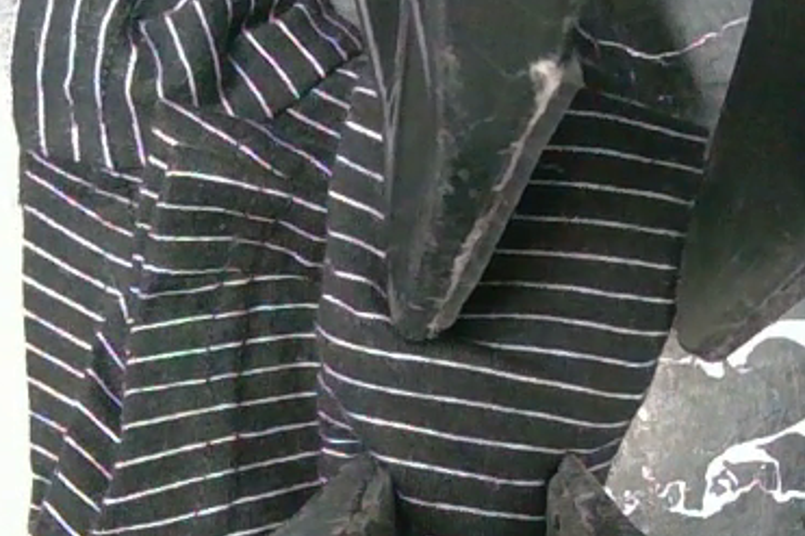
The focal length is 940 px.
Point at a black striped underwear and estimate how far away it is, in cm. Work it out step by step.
Location: (222, 367)
Edges: (24, 253), (645, 389)
Apparent span = sqrt((645 - 24)**2 + (389 - 253)**2) = 636 px
Real span ~ 10.6 cm
Depth = focal length * real span / apparent span = 940 * 10.6 / 636 = 15.7 cm
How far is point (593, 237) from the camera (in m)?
0.14
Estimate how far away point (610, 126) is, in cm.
14.3
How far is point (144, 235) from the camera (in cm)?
15.3
